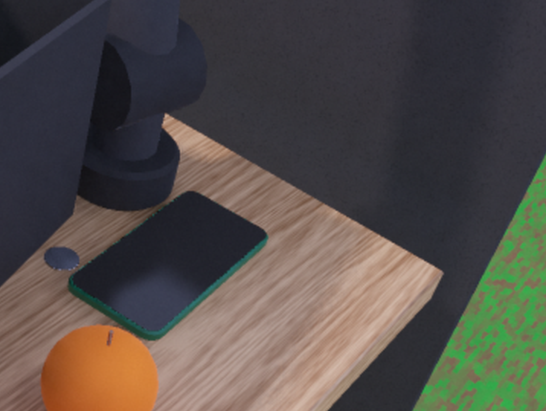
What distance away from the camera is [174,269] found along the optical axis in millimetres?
733

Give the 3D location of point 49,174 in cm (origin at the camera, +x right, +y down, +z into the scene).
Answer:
(-14.4, -2.0, 68.9)

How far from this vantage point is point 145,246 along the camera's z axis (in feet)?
2.44

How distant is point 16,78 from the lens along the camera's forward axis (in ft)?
1.91

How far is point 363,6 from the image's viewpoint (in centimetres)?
89.9

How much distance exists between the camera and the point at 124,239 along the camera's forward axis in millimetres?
745

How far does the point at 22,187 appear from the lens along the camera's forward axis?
65.3 centimetres

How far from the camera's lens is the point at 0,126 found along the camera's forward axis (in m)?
0.59

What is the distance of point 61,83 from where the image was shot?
648 mm

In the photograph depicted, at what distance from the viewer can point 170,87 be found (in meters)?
0.74

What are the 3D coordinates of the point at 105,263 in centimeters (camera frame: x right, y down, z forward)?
(-11.2, 3.9, 71.9)
